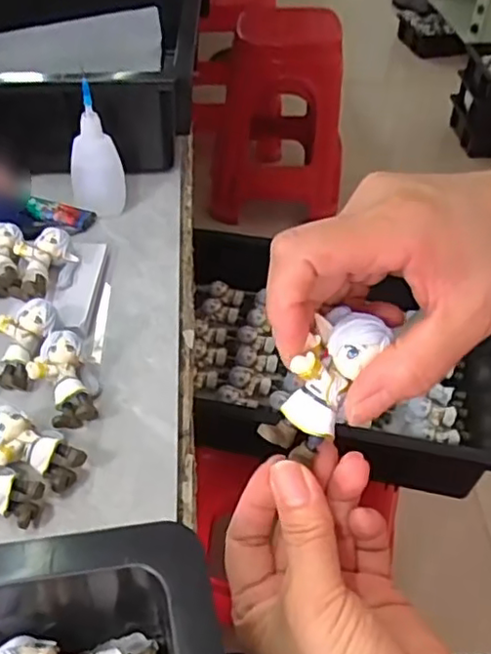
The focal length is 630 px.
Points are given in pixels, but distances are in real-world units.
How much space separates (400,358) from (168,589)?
117mm

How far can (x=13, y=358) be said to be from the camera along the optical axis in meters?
0.382

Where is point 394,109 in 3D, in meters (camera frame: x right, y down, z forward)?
(0.384, -0.566, 1.801)

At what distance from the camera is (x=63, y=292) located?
1.462ft

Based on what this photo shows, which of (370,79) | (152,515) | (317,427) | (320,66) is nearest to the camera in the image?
(317,427)

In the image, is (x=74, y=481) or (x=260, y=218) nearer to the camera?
(x=74, y=481)

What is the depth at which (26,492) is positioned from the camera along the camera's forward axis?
31.8 cm

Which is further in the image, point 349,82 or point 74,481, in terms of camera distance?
point 349,82

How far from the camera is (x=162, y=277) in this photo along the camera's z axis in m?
0.478

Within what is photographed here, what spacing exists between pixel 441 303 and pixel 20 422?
0.231m

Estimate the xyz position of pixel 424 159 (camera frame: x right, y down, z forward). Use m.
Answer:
(0.461, -0.433, 1.794)

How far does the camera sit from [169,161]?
58.4 centimetres

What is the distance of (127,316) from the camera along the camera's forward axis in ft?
1.471

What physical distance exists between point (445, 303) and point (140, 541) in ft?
0.457

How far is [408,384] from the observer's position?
23.9 centimetres

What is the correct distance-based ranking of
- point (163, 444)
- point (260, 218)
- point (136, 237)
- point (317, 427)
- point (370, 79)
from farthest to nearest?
point (370, 79)
point (260, 218)
point (136, 237)
point (163, 444)
point (317, 427)

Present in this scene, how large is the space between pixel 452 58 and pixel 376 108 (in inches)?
8.43

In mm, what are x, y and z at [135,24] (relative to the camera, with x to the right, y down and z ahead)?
(-122, -323, 702)

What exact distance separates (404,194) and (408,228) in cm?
1.4

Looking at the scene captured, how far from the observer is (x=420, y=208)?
0.767ft

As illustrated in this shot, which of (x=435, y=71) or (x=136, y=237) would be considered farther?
(x=435, y=71)

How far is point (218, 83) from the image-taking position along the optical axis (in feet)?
5.798
